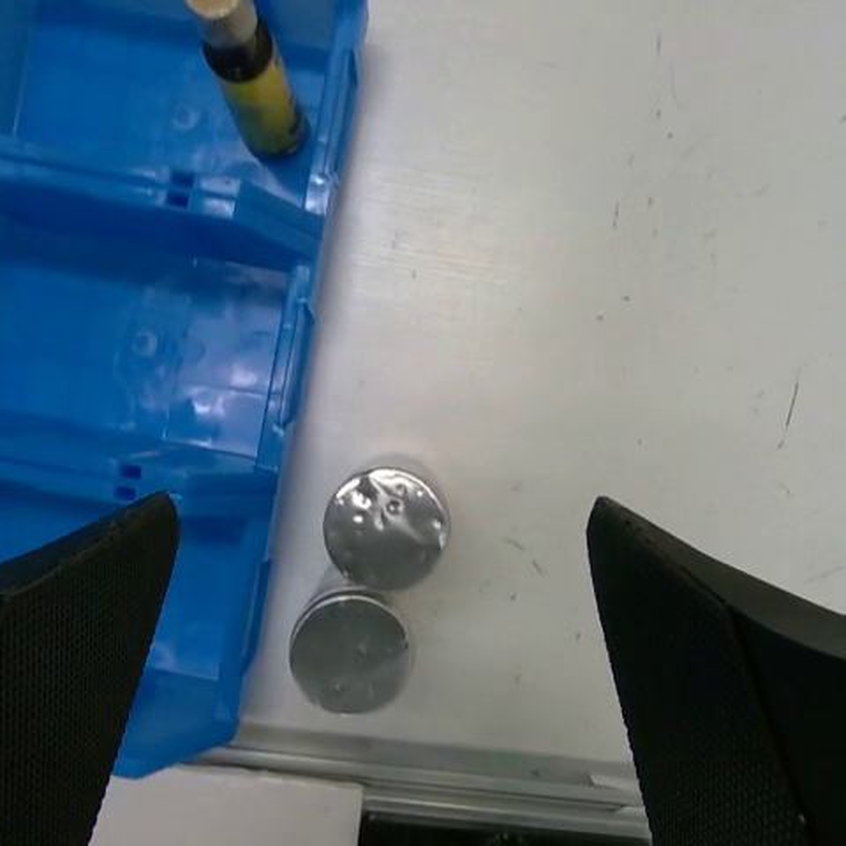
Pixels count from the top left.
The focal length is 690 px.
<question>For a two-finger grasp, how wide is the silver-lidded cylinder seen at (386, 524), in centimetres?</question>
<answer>5.8</answer>
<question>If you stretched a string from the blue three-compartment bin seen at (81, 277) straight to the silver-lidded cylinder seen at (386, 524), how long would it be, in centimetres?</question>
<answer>29.2</answer>
